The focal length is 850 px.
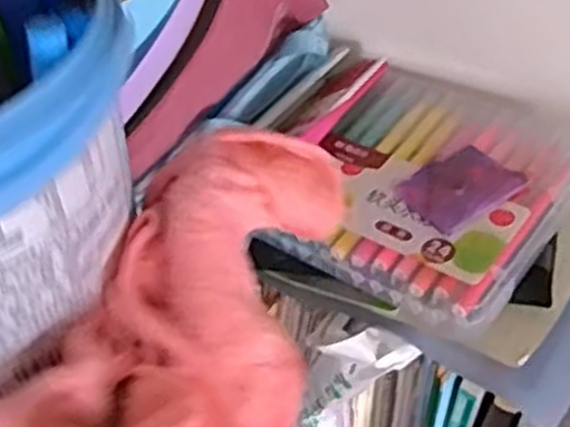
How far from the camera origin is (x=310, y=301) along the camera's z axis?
1.965 ft

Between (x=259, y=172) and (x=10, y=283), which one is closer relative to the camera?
(x=10, y=283)

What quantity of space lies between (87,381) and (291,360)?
6.4 cm

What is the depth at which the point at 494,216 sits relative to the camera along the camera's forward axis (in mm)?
552

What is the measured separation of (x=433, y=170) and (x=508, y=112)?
89mm

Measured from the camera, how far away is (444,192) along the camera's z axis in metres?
0.57

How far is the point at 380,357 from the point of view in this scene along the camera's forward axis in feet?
1.82

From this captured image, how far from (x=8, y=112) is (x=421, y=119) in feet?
1.53

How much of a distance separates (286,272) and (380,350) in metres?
0.09

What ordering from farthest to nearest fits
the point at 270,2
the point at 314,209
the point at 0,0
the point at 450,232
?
1. the point at 270,2
2. the point at 450,232
3. the point at 314,209
4. the point at 0,0

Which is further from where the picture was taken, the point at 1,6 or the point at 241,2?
the point at 241,2

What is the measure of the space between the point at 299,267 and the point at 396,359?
0.314 feet

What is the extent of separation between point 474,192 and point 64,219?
1.211ft

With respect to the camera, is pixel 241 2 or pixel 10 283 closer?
pixel 10 283

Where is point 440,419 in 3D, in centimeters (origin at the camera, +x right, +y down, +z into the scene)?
(11.5, 15.3, 64.7)

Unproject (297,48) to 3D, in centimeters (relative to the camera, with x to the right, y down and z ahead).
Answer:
(0.9, -12.6, 64.4)

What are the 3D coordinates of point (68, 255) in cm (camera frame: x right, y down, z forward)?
(-6.6, 1.3, 25.7)

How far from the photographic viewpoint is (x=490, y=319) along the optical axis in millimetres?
526

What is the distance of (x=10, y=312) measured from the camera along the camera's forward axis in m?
0.26

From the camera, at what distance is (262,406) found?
10.53 inches

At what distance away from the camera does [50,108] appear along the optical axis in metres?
0.22

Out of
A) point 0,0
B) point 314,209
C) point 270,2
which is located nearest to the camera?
point 0,0

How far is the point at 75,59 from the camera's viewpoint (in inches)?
8.82
